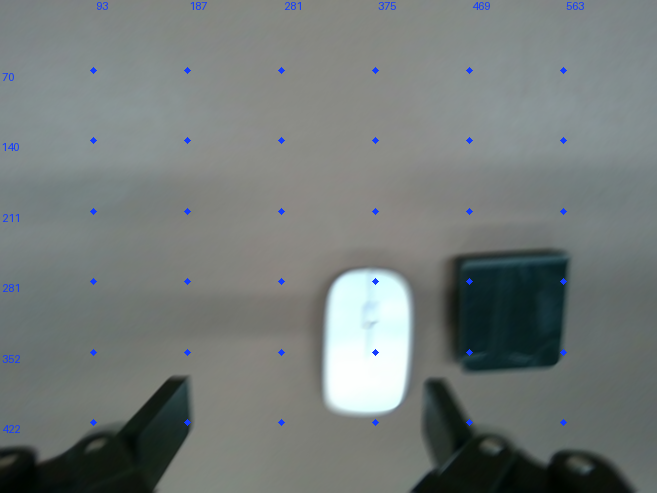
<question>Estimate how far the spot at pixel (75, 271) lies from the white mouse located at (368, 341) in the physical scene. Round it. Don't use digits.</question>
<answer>Twenty-one centimetres.</answer>
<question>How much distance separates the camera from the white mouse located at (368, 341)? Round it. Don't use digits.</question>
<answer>Twenty-seven centimetres.</answer>
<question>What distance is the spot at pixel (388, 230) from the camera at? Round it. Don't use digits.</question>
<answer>Twenty-seven centimetres.</answer>
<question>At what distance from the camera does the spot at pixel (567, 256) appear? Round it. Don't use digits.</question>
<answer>Twenty-seven centimetres.</answer>
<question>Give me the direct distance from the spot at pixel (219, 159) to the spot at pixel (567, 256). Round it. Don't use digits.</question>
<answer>Twenty-four centimetres.</answer>
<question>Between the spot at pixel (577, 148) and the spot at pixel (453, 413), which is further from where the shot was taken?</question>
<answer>The spot at pixel (577, 148).</answer>
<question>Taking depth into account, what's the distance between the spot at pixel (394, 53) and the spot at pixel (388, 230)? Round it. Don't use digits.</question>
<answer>Eleven centimetres.</answer>
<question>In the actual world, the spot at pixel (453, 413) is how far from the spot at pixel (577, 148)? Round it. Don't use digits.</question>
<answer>Twenty-two centimetres.</answer>
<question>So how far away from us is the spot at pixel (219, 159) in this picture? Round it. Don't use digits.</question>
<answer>Twenty-six centimetres.</answer>
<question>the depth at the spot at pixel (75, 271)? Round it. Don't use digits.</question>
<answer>Twenty-eight centimetres.</answer>
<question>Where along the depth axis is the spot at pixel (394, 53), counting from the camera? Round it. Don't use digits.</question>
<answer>Twenty-five centimetres.</answer>
